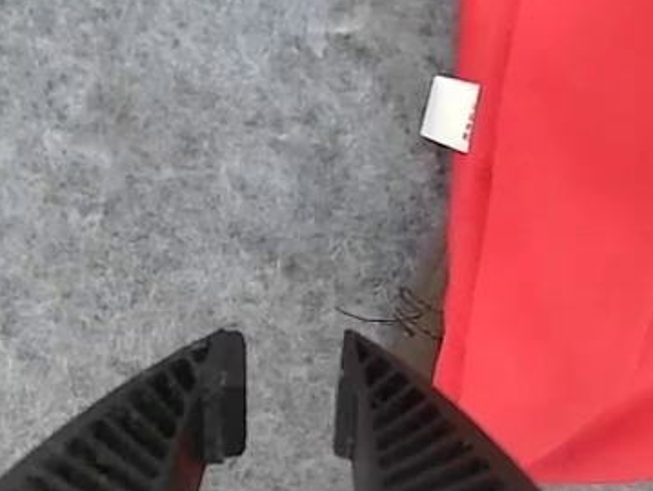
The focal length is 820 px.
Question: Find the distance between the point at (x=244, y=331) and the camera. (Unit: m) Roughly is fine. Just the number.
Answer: 0.22

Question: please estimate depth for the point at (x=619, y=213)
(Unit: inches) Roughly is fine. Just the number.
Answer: 7

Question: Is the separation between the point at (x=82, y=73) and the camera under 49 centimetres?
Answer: Yes.

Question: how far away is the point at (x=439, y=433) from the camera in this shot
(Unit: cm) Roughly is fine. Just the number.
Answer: 11

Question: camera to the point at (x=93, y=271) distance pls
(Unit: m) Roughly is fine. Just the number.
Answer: 0.21

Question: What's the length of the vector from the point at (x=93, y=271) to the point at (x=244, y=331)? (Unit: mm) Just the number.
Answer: 43

